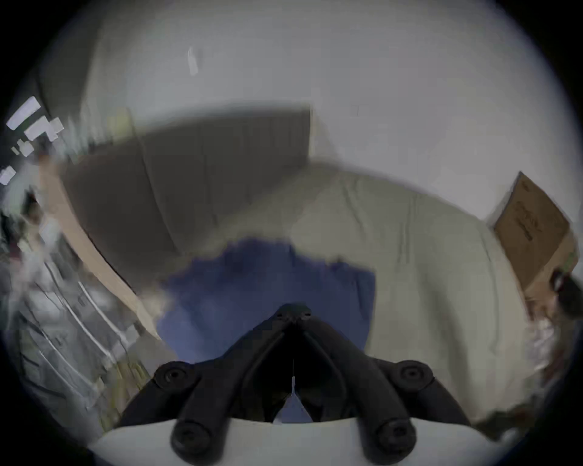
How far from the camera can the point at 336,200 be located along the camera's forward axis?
2.074 ft

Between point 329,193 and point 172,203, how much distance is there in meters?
0.555

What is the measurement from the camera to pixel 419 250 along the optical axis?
44.5cm

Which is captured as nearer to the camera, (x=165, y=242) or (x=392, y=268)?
(x=165, y=242)

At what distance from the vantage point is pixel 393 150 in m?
0.839

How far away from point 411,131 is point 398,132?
81 millimetres

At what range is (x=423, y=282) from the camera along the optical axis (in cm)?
36.1

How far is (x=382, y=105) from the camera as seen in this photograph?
0.703m

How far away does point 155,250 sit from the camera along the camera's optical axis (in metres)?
0.333

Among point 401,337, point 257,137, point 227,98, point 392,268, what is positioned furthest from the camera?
point 227,98

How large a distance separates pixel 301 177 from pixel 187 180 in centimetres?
54.1

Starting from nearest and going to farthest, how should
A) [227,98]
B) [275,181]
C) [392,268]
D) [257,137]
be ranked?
[392,268], [257,137], [275,181], [227,98]

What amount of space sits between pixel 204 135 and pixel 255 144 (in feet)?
0.716

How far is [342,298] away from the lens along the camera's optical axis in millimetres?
336

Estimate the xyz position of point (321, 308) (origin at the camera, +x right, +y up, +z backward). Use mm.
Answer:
(58, -149, -320)

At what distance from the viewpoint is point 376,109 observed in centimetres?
73.6

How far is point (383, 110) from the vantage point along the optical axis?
0.721 meters

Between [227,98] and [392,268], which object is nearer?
[392,268]

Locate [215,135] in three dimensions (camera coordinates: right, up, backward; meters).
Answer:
(-0.199, 0.257, -0.375)

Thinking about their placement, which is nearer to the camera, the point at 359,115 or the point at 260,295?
the point at 260,295

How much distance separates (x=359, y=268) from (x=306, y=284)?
0.466 ft

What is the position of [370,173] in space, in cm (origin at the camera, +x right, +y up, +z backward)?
(45.5, 34.7, -88.9)

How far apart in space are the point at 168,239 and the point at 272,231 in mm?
282
